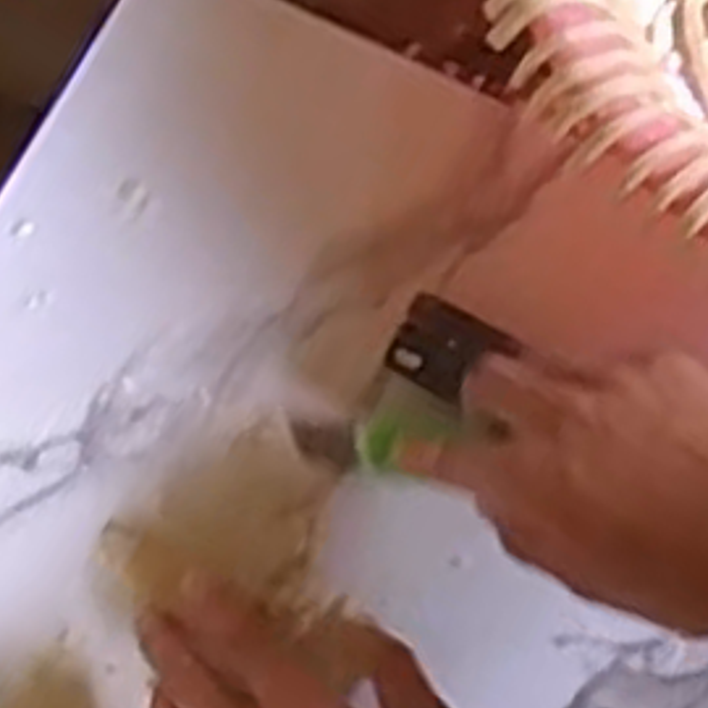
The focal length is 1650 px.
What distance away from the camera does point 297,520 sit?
647 mm

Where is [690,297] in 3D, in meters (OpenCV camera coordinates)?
(0.138, -0.023, 0.667)

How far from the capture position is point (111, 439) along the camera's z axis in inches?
26.37

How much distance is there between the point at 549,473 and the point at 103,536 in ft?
0.69

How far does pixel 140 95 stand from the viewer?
713mm

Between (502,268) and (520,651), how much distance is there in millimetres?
158

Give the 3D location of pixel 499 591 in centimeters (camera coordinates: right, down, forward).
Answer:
(5.7, 9.2, 64.1)

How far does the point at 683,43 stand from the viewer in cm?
69.9

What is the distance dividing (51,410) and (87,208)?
0.09 meters

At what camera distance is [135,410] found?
0.67 m

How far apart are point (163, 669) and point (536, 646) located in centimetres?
14.1

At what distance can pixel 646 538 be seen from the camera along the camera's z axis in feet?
1.68

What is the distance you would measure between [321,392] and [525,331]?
0.09 metres

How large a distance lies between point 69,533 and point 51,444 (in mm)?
37

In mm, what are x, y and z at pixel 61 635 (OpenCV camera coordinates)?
(-112, 108, 650)

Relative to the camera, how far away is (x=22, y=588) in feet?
2.16

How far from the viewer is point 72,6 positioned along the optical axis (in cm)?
100.2

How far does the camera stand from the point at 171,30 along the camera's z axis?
0.71m
